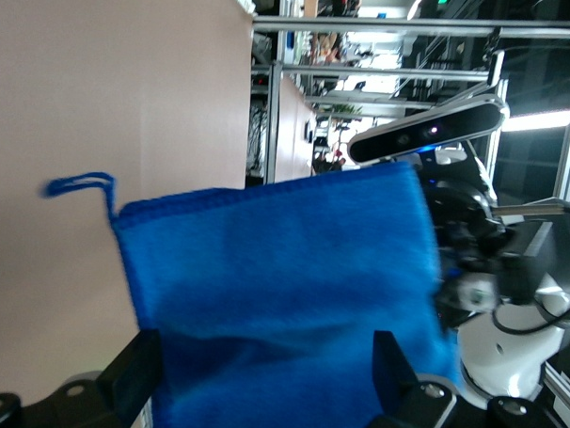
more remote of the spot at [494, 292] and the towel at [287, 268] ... the spot at [494, 292]
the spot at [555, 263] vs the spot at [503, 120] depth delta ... 2.7 inches
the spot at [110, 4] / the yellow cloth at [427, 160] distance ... no yellow cloth visible
